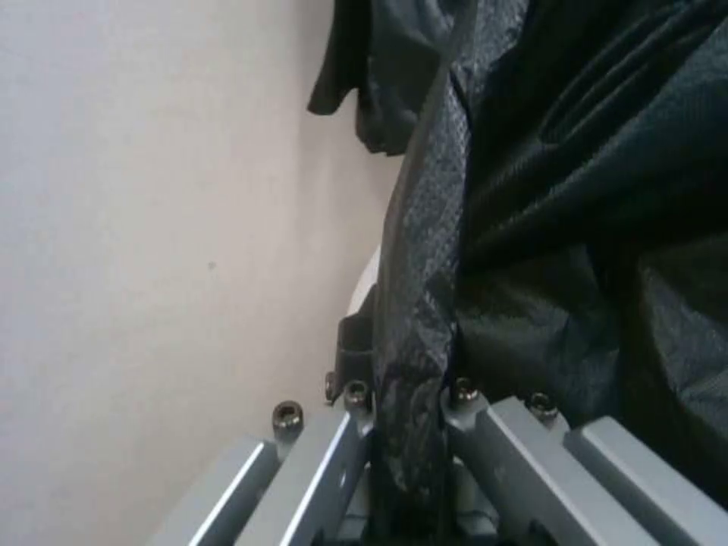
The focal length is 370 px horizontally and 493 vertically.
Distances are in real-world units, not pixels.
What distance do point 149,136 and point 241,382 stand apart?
0.683 ft

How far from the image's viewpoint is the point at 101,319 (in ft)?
1.08

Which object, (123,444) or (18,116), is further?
(123,444)

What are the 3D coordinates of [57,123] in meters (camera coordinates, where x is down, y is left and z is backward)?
(-0.084, 0.222, -0.267)

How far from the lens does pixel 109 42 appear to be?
0.26 metres

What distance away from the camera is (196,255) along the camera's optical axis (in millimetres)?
337

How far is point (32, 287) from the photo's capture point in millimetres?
300

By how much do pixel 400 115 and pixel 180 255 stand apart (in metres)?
0.21

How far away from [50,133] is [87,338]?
13.7 centimetres

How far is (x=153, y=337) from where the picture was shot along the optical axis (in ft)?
1.15

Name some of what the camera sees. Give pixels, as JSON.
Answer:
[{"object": "trash bin", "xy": [365, 284]}]

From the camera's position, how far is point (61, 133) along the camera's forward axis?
0.27 metres

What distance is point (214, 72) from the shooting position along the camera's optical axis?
289mm

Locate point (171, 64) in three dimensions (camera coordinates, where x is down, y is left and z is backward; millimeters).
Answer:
(-121, 144, -278)

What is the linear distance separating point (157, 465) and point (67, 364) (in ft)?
0.42

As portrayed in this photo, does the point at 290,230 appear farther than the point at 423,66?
Yes

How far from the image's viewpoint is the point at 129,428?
14.88 inches
